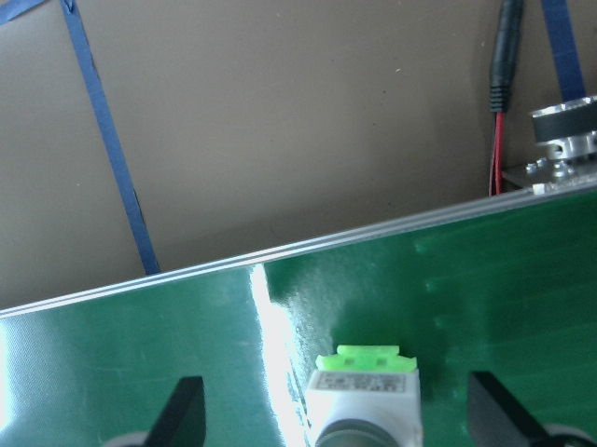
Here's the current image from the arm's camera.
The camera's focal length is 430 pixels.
* **camera-to-surface at <403, 203> distance:** 227 millimeters
* **the surface at <407, 271> depth value:** 167 millimeters
* **closest between the surface at <28, 360> and the surface at <579, 258>:** The surface at <579, 258>
* **distant one of the surface at <338, 253>, the surface at <34, 212>:** The surface at <34, 212>
* **the surface at <313, 108> z distance from camera:** 229 millimeters
* **the surface at <579, 258> to the surface at <403, 203> straight line:** 91 millimeters
* **d(the surface at <313, 108>, the surface at <407, 271>):** 107 millimeters
* **measured distance the surface at <338, 253> to the surface at <28, 360>:** 173 millimeters
